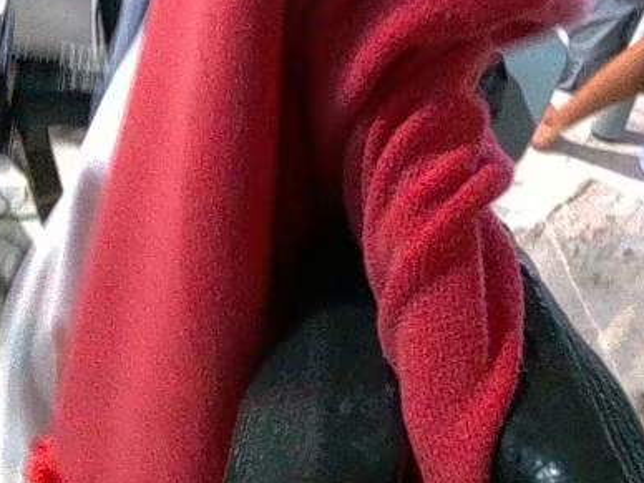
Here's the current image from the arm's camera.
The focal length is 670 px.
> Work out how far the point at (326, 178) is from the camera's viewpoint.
Roughly 7 cm.
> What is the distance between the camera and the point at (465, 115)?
Roughly 6 cm.
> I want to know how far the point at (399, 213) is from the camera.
Roughly 6 cm.
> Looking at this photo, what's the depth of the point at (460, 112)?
Roughly 6 cm.
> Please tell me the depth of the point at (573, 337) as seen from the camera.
Roughly 6 cm.
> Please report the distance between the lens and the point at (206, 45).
Roughly 7 cm.
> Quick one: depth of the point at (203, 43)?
Roughly 7 cm.
